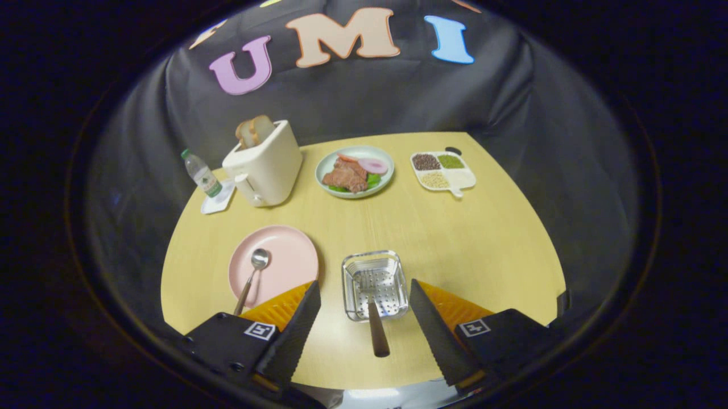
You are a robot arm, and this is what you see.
Find the depth of the point at (299, 191).
(A) 20.6 centimetres
(B) 31.2 centimetres
(C) 47.2 centimetres
(D) 71.6 centimetres
C
Find the depth of the point at (235, 173).
(A) 22.9 centimetres
(B) 32.5 centimetres
B
Find the depth of the point at (262, 251).
(A) 34.0 centimetres
(B) 69.6 centimetres
A
Find the depth of the point at (496, 217).
(A) 56.4 centimetres
(B) 132.6 centimetres
(C) 36.8 centimetres
(D) 86.5 centimetres
C
Find the depth of the point at (493, 108).
(A) 51.0 centimetres
(B) 31.4 centimetres
A
Find the depth of the point at (394, 297).
(A) 27.6 centimetres
(B) 43.9 centimetres
A
Measure the straight-line distance from the point at (493, 108) to the point at (299, 191).
(A) 37.4 centimetres
(B) 7.9 centimetres
(C) 17.2 centimetres
(D) 81.5 centimetres
D
Camera-to-point at (364, 197) range?
(A) 43.8 centimetres
(B) 77.8 centimetres
(C) 138.4 centimetres
A
